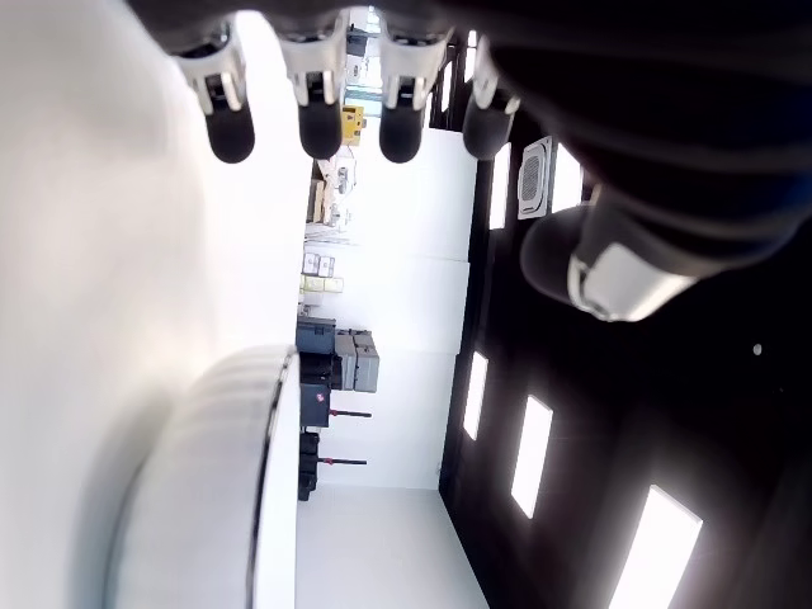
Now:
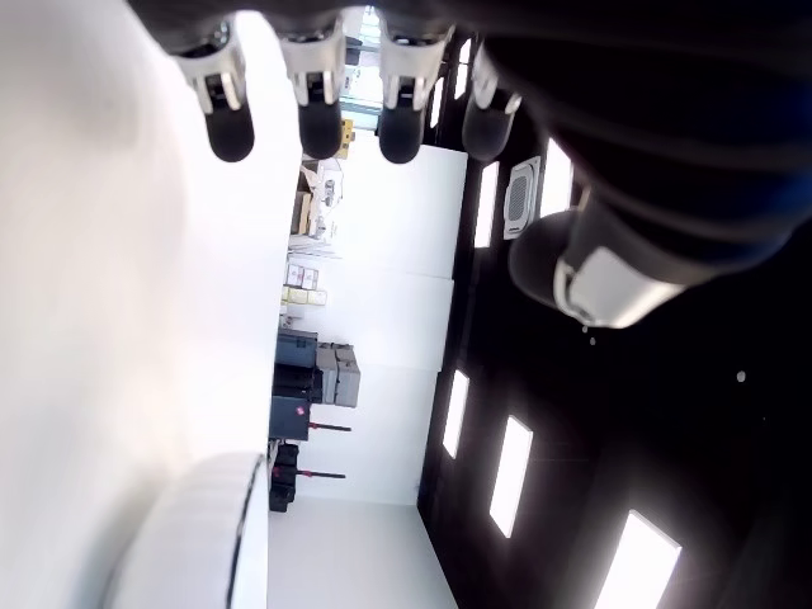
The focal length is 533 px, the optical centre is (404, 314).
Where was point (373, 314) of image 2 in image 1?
[390, 298]
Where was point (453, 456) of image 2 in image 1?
[474, 438]
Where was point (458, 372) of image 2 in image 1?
[477, 354]
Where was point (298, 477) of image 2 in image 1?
[320, 465]
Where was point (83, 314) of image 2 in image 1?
[125, 195]
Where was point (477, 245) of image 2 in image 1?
[492, 226]
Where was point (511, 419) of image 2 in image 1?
[531, 399]
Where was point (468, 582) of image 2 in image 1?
[492, 565]
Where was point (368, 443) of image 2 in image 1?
[388, 428]
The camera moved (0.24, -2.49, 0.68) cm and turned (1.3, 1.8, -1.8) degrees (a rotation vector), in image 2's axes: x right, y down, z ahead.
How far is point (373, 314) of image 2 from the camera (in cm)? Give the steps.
Match in image 1: (390, 298)
Lens distortion: small
Corrected for the turn = (390, 298) rotated by (-1.3, -1.8, 1.8) degrees = (374, 309)
Parallax in y = 309 - 314 = -5 px, too small to triangulate
Estimated depth ≈ 371.9 cm
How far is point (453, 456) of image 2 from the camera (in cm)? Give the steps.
Match in image 1: (474, 438)
Lens distortion: small
Corrected for the turn = (474, 438) rotated by (-1.3, -1.8, 1.8) degrees = (453, 452)
Parallax in y = 452 - 456 = -4 px, too small to triangulate
Estimated depth ≈ 339.1 cm
